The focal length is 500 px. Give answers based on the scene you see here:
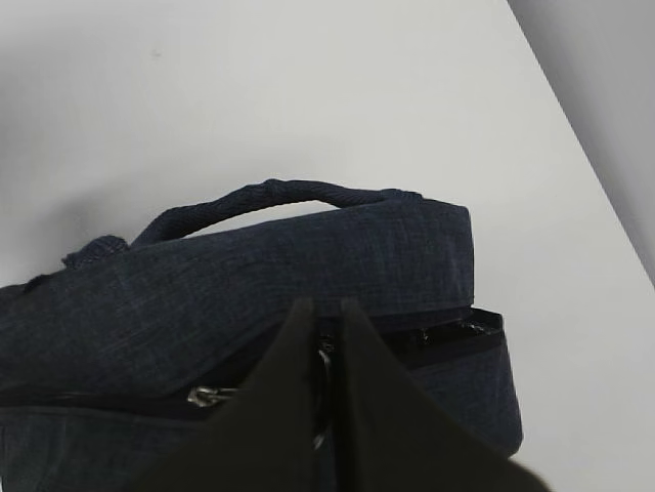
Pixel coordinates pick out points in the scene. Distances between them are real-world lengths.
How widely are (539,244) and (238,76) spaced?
0.294 metres

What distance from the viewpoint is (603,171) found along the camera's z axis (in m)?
0.467

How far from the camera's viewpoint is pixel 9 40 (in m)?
0.360

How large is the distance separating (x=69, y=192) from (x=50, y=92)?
0.242ft

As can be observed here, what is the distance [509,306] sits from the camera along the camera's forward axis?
42.7 centimetres

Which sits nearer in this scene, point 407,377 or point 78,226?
point 407,377

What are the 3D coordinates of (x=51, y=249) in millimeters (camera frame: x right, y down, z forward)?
(-189, 15, 344)

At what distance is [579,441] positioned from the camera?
42.2cm

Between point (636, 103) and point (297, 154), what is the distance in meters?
0.277

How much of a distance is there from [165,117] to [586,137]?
372mm

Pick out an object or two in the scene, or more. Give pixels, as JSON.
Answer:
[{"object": "zipper", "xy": [216, 394]}]

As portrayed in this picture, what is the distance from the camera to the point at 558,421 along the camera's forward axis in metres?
0.421

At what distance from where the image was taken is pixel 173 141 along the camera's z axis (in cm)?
37.8

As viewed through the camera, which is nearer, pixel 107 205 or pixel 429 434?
pixel 429 434

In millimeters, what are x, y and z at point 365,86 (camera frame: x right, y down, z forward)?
(31, -120, 428)

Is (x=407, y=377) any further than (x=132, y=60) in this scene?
No

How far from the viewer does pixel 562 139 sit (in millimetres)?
472

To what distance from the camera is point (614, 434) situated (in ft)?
1.419
